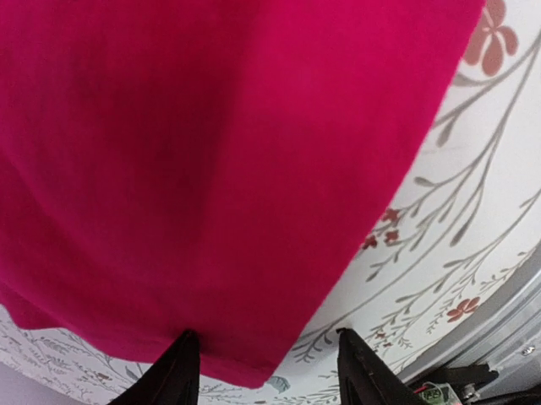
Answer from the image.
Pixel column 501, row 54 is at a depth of 39 mm.
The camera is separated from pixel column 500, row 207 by 59 mm.
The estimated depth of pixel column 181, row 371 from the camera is 72 mm.
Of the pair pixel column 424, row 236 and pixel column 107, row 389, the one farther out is pixel column 107, row 389.
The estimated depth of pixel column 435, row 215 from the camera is 61 mm.
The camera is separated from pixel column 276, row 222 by 61 mm.
